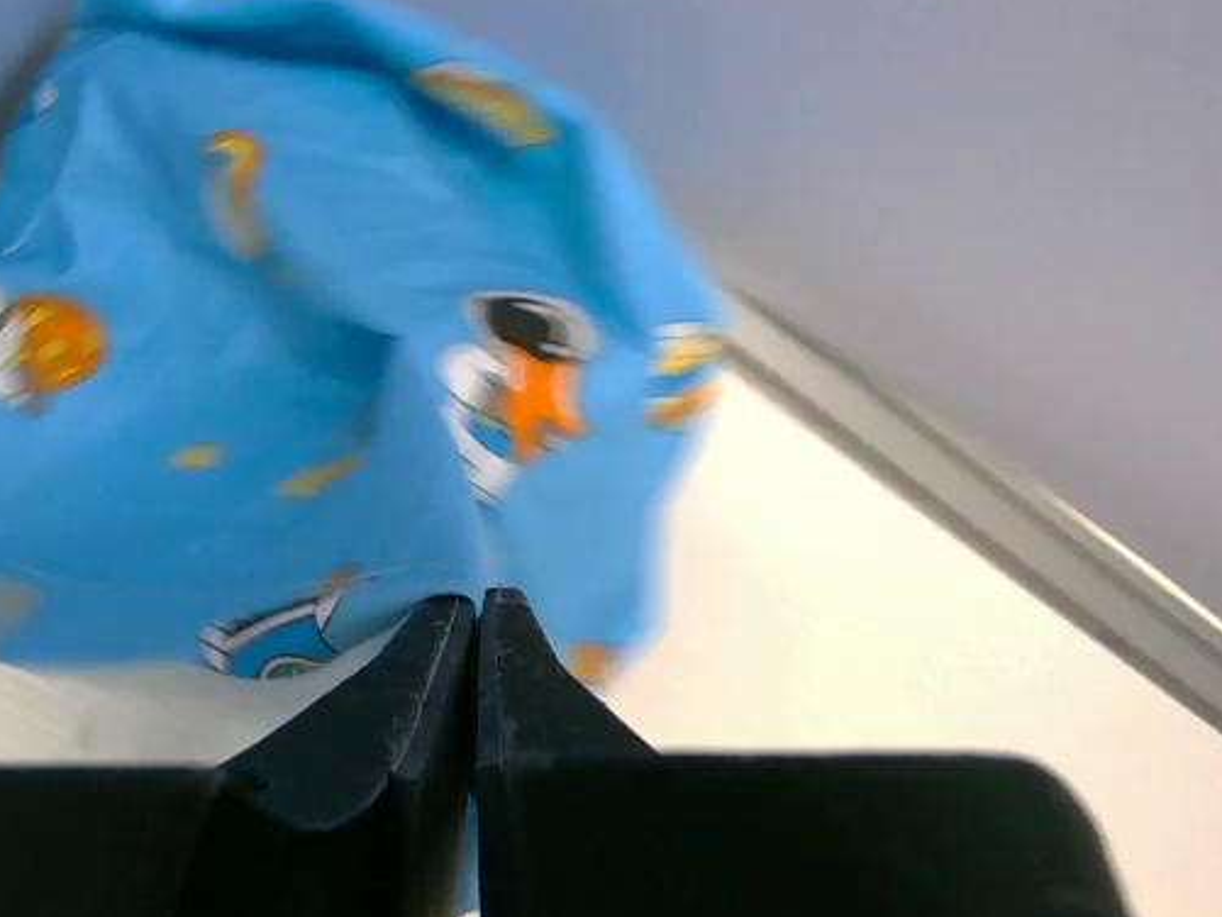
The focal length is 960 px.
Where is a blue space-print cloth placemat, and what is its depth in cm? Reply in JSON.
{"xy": [318, 332], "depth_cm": 29.0}
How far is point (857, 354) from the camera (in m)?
0.406
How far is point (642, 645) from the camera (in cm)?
35.0
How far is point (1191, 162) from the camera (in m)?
0.260
